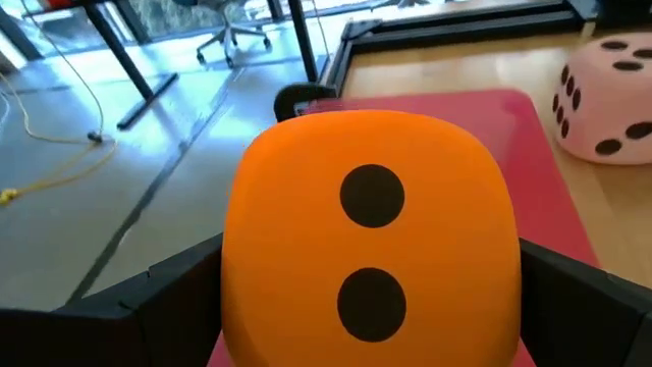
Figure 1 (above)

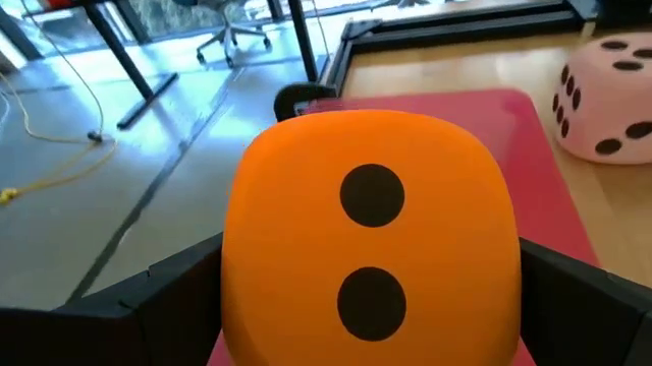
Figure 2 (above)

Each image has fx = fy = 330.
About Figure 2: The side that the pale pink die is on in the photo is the right.
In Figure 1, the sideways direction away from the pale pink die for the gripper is left.
